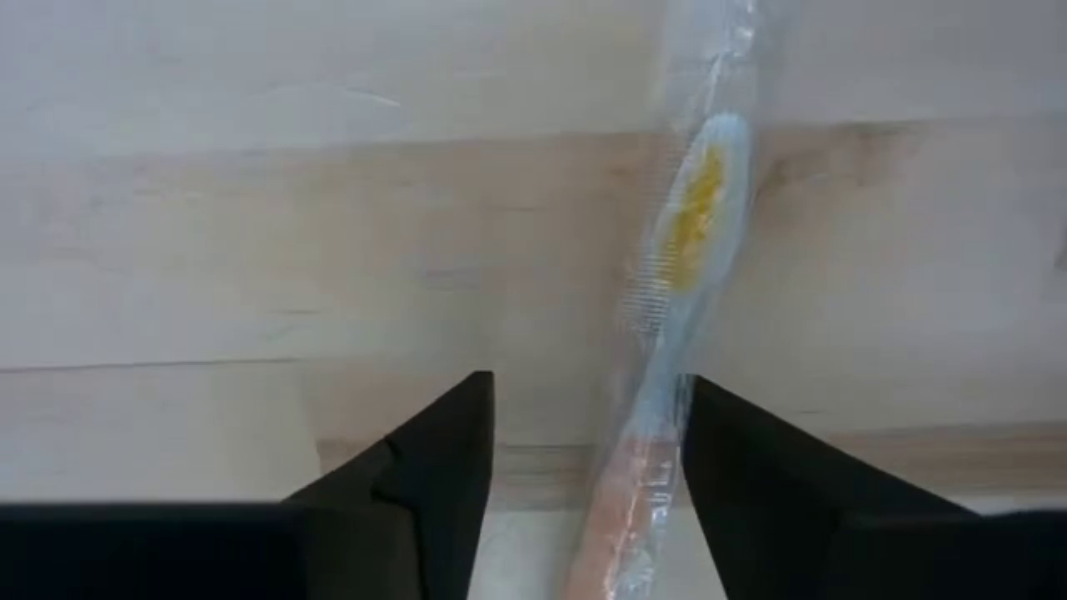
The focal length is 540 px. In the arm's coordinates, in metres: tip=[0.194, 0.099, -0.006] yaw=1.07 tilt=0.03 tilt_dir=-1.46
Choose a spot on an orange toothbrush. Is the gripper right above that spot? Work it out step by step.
Orange toothbrush: pixel (677, 334)
Spot straight below the gripper: (584, 374)
Error right in the image ≈ 0.019 m
Error up in the image ≈ 0.011 m
Image right, in the arm's axes = (cos(yaw), sin(yaw)) = (cos(1.07), sin(1.07)) = (0.480, 0.877)
Image up, in the arm's axes = (-sin(yaw), cos(yaw)) = (-0.877, 0.480)
Move = error right * image right + error up * image up = 0.019 * (0.480, 0.877) + 0.011 * (-0.877, 0.480) = (-0.001, 0.022) m
Goal = tip + move = (0.194, 0.099) + (-0.001, 0.022) = (0.193, 0.121) m
Length of the move = sqrt((-0.001)^2 + 0.022^2) = 0.022 m
Lined up (within 0.02 m)? 0.022 >= 0.02, so no
